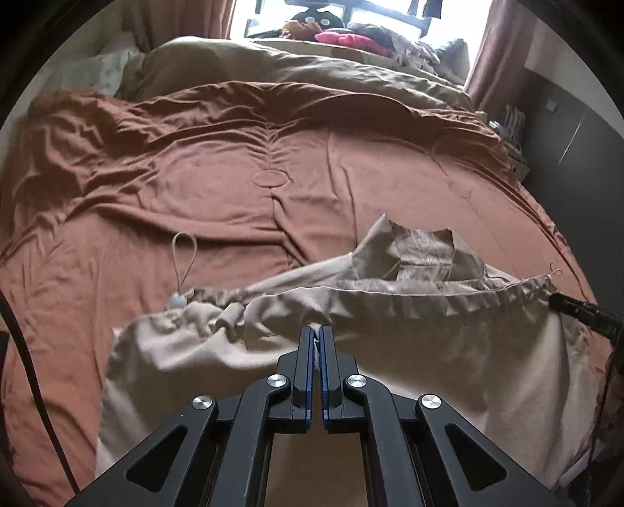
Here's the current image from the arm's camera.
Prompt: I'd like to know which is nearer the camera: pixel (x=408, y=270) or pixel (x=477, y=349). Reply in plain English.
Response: Of pixel (x=408, y=270) and pixel (x=477, y=349), the camera is closer to pixel (x=477, y=349).

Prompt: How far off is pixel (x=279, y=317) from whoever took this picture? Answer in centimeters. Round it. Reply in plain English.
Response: Looking through the camera, pixel (x=279, y=317) is about 14 centimeters away.

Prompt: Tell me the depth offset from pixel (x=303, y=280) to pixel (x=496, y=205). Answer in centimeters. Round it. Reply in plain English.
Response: Behind pixel (x=303, y=280), at a greater camera distance, sits pixel (x=496, y=205), by 20 centimeters.

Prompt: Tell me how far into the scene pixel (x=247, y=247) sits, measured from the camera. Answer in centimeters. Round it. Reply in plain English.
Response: The camera sees pixel (x=247, y=247) at a depth of 26 centimeters.

